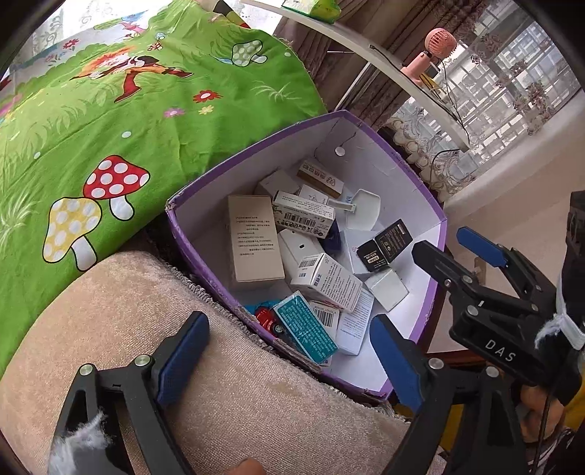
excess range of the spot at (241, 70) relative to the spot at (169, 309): 127mm
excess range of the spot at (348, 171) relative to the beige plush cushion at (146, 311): 272mm
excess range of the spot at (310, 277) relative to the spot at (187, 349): 142mm
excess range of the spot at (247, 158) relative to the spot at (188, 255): 45mm
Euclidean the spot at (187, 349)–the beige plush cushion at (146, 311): 34mm
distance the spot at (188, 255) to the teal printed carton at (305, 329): 120mm
